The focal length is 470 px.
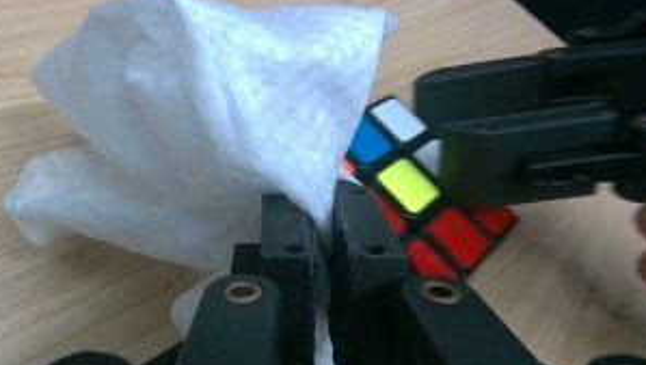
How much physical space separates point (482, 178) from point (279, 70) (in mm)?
68

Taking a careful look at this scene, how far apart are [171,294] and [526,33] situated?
0.35m

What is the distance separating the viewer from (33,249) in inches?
5.18

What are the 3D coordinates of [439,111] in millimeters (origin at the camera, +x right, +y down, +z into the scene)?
(37, -23, 159)

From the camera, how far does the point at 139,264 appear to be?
14.4 centimetres

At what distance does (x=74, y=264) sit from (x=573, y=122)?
14.2 centimetres

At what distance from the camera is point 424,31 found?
321mm

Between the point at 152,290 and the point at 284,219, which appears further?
the point at 152,290

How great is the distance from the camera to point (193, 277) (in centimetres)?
15.0

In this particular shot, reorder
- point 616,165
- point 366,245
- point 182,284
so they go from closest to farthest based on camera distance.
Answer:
point 366,245 → point 616,165 → point 182,284

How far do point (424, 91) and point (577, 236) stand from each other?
0.499ft

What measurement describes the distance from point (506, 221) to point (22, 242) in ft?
0.47

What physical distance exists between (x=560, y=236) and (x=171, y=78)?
0.739ft

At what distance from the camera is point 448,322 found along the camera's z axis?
63 millimetres

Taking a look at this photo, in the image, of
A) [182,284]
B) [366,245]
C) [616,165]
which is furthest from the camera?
[182,284]

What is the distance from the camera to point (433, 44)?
0.32 m

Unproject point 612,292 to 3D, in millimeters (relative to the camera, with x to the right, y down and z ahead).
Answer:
(139, 54, 240)

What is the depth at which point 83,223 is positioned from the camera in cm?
10.0

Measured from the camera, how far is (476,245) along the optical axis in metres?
0.13

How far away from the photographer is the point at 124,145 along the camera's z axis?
9.6 centimetres

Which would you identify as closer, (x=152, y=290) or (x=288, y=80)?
(x=288, y=80)

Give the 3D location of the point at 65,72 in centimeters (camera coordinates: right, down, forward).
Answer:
(-5.7, -2.5, 9.9)

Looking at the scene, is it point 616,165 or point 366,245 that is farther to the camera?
point 616,165
